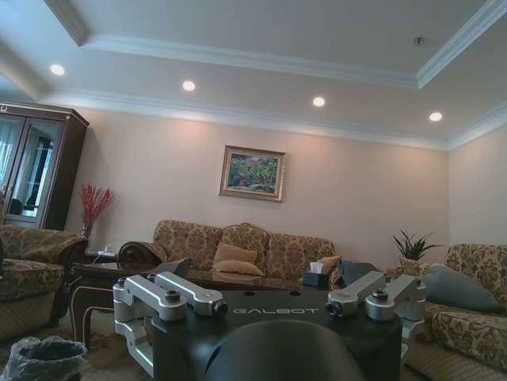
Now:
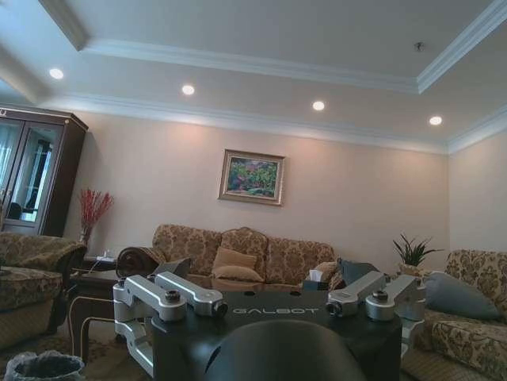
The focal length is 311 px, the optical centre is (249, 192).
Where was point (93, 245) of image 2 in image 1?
[94, 240]
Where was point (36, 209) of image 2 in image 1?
[36, 205]
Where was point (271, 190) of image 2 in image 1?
[271, 187]
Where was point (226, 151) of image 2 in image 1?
[226, 147]
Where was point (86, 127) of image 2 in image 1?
[87, 123]
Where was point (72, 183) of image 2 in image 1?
[73, 179]
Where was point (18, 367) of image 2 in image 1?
[22, 351]
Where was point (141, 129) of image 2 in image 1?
[142, 126]
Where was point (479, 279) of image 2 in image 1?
[479, 272]
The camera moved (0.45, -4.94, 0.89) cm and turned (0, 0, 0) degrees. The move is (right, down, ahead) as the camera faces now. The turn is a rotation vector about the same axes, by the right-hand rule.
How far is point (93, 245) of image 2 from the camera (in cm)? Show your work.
Match in image 1: (94, 240)
Lens distortion: small
With the camera's turn undone = (94, 240) rotated by (0, 0, 0) degrees = (94, 240)
Shift in y = 240 - 245 = -5 px, too small to triangulate
Estimated depth ~ 359.5 cm
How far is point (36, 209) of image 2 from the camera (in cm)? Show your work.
Match in image 1: (36, 205)
Lens distortion: small
With the camera's turn undone = (36, 205) rotated by (0, 0, 0) degrees = (36, 205)
Shift in y = 205 - 209 = -4 px, too small to triangulate
Estimated depth ~ 333.3 cm
